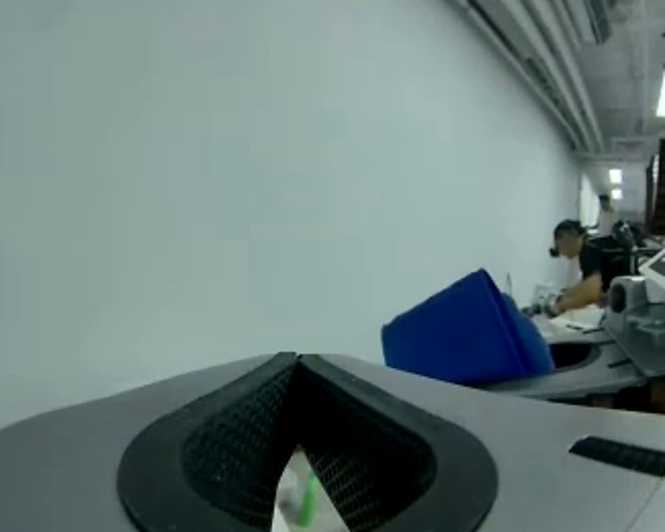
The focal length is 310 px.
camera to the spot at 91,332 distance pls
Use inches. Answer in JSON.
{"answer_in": 30.0}
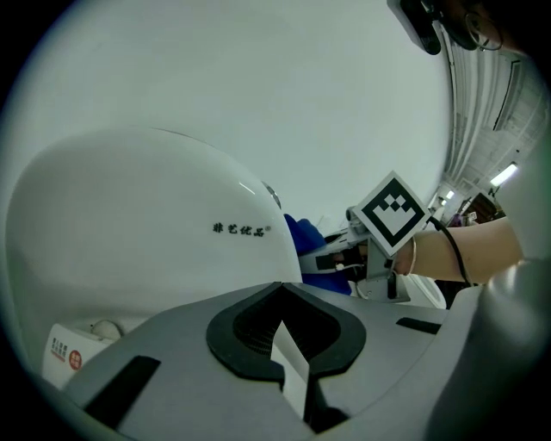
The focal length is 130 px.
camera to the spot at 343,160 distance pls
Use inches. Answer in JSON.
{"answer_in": 21.8}
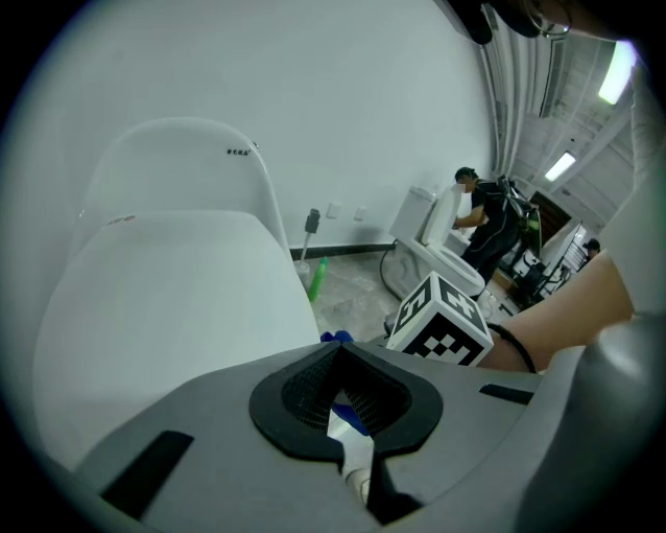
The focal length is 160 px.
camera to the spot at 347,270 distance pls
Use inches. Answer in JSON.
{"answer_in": 45.1}
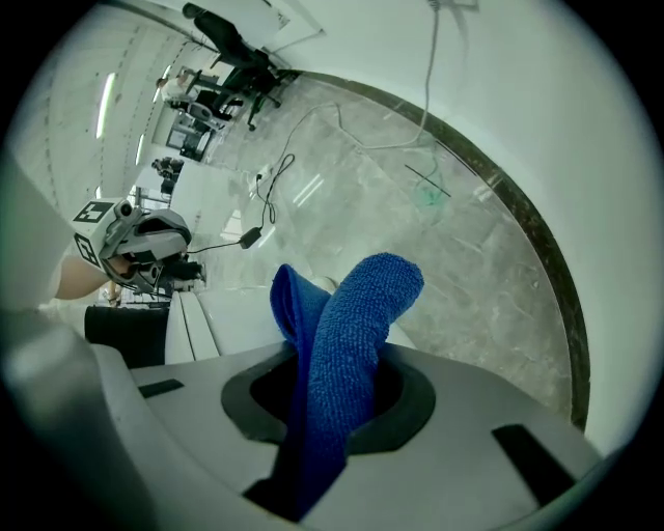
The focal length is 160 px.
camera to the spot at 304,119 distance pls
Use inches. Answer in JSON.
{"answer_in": 29.4}
